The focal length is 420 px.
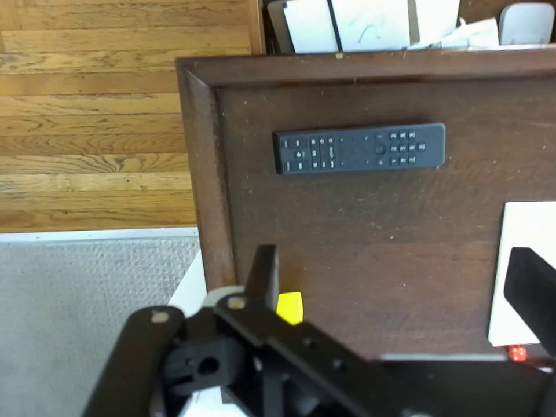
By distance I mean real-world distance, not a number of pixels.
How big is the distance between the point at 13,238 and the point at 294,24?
1179 millimetres

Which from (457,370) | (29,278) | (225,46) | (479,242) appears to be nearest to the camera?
(457,370)

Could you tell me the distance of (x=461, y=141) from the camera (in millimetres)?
448

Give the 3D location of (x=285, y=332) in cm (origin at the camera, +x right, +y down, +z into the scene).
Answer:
(0.2, 2.8, 9.5)

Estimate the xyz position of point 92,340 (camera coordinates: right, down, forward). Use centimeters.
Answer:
(-58.8, 42.2, 140.5)

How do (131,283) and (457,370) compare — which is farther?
(131,283)

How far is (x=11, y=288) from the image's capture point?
1.364 metres

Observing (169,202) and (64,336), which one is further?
(64,336)

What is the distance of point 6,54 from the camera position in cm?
113.8

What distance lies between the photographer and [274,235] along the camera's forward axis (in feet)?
1.662

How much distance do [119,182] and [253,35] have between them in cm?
86.0

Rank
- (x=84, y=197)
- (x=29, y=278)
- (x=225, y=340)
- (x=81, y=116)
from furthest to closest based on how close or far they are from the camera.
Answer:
(x=29, y=278) > (x=84, y=197) > (x=81, y=116) > (x=225, y=340)

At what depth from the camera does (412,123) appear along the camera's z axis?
17.52 inches

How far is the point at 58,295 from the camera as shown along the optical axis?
4.454ft

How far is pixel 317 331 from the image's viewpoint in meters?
0.095

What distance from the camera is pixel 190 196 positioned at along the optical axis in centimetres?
122.2

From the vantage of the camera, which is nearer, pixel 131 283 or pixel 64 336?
pixel 131 283

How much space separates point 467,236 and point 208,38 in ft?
2.771

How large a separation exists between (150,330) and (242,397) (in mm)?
30

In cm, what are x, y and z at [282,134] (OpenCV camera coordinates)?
(0.5, -7.8, 44.8)

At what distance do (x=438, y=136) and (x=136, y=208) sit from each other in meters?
1.004

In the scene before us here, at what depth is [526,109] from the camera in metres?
0.430

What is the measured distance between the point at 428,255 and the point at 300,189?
17.6 centimetres
